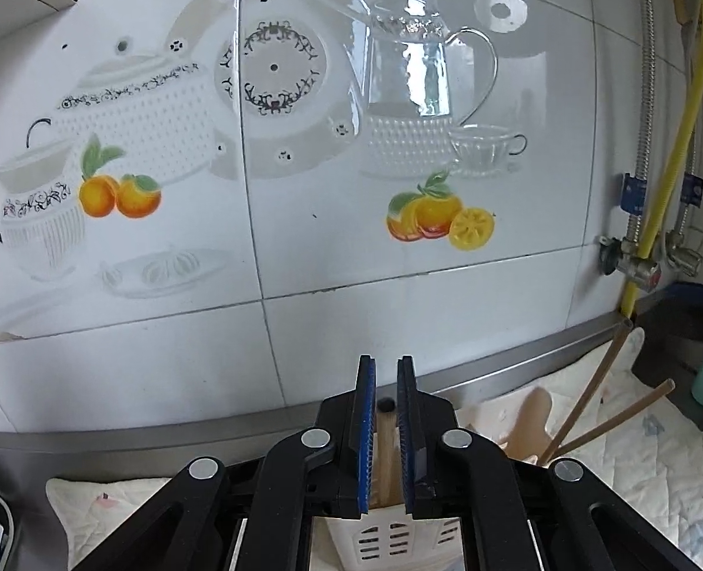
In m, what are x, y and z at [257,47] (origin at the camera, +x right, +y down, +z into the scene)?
(-0.065, -0.153, 0.194)

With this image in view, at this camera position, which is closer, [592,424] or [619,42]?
[619,42]

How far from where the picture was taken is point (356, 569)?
235 millimetres

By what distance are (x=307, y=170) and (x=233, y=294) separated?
10.5 centimetres

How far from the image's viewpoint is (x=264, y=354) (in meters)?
0.288

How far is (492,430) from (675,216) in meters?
0.388

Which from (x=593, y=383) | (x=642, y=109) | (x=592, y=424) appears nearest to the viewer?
(x=593, y=383)

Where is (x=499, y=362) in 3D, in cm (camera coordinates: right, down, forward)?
(15.6, 8.3, 35.7)

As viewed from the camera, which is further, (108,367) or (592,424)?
(592,424)

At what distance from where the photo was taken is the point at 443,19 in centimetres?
21.2

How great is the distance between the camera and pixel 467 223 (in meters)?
0.289

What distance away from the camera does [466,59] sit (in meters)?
0.229

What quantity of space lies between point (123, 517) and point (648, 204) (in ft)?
2.337

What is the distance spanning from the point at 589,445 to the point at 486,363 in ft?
0.609

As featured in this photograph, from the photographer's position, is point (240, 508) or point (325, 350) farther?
point (325, 350)

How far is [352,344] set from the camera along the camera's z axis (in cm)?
30.7

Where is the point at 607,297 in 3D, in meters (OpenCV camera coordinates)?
(0.336, 0.018, 0.391)

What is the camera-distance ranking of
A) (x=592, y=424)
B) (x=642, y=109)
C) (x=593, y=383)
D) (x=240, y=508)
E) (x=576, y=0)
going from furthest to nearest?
(x=592, y=424)
(x=642, y=109)
(x=576, y=0)
(x=593, y=383)
(x=240, y=508)

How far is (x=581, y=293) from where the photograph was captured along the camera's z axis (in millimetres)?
369

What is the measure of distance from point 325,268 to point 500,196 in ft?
0.529

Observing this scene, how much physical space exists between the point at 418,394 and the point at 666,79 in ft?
1.734

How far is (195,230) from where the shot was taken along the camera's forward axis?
0.764 feet

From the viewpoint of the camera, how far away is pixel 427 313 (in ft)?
1.032
